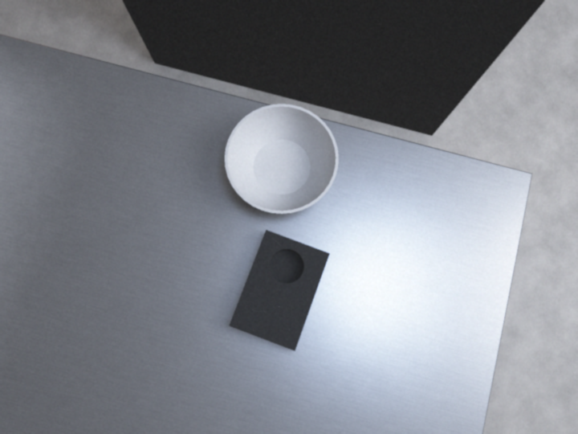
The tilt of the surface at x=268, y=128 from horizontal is 46 degrees.
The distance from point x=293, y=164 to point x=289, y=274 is 0.13 metres.
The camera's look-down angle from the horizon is 79 degrees.
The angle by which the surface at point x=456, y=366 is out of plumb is 90 degrees.
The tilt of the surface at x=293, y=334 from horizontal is 0 degrees.
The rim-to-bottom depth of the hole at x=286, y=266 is 0.01 metres.
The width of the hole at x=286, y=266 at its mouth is 0.04 metres.
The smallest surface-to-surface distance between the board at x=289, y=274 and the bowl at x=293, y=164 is 0.02 metres.
